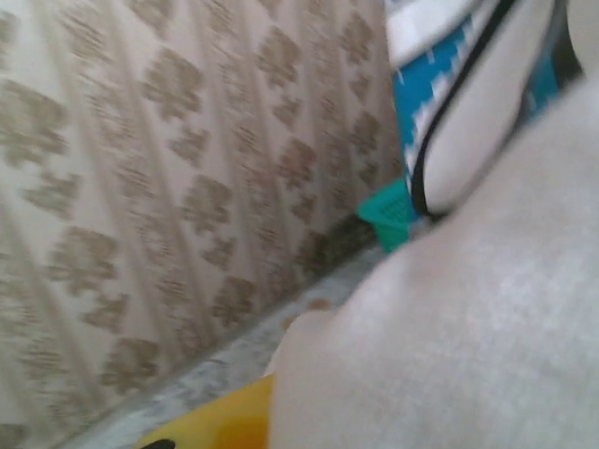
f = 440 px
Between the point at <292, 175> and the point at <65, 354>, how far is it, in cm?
33 cm.

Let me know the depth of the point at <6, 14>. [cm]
35 cm.

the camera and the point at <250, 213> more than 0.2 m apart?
Yes.

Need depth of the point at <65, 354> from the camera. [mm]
445 mm.

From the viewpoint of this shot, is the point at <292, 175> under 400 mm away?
No.

